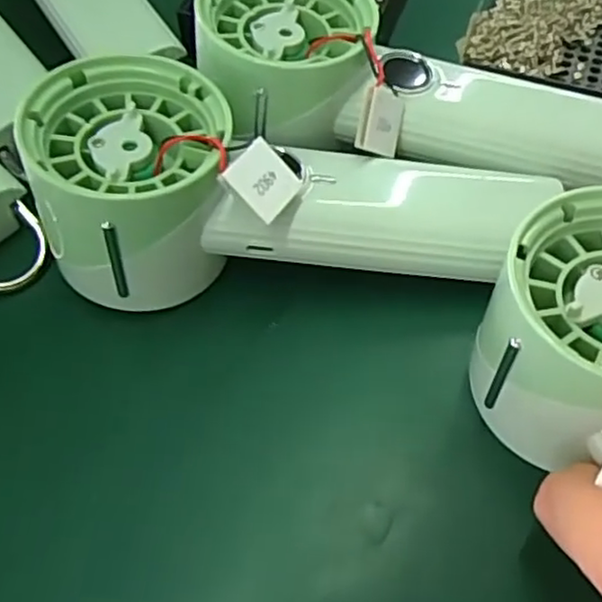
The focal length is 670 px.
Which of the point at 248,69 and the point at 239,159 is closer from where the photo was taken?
the point at 239,159

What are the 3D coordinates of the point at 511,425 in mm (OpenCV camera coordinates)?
(63, 37, 199)

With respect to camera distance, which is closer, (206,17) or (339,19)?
(206,17)

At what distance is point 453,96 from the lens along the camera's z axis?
245 mm

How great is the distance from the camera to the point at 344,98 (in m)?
0.24

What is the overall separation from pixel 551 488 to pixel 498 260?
0.08 m

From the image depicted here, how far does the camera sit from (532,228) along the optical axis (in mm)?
184

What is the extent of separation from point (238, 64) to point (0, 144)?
0.11m

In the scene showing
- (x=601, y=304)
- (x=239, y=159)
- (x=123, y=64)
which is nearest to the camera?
(x=601, y=304)

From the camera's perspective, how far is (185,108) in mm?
226

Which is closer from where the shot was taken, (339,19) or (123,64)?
(123,64)

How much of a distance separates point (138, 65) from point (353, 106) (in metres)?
0.08

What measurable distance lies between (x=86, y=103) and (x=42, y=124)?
0.78 inches

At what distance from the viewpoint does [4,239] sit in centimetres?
26.0

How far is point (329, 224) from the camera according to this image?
0.713ft

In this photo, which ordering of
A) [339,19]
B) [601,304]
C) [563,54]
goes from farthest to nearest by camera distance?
[563,54], [339,19], [601,304]

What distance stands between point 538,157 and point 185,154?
125mm

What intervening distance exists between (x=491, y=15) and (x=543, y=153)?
8.5 centimetres

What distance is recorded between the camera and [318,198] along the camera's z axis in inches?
8.67

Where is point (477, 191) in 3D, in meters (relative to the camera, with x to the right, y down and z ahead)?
(0.062, -0.038, 0.235)

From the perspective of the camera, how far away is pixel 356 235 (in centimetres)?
21.8

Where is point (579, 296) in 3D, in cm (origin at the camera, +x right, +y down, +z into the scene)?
(7.5, -0.1, 18.1)

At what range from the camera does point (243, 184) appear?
7.93 inches
